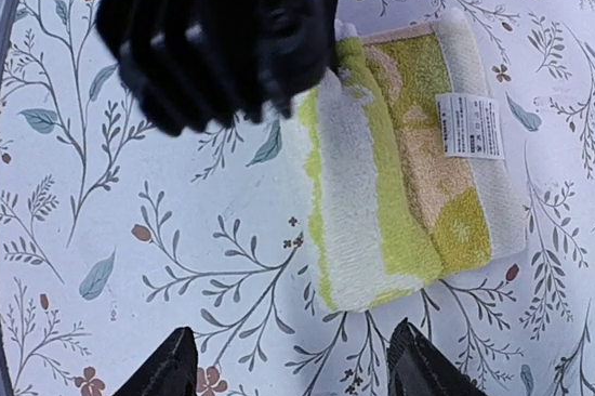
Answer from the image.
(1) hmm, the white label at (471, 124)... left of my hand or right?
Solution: Right
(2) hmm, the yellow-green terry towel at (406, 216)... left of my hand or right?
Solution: Right
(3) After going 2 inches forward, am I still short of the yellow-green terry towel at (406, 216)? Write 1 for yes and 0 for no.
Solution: 0
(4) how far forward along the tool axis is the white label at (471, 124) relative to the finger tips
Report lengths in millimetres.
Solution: 89 millimetres
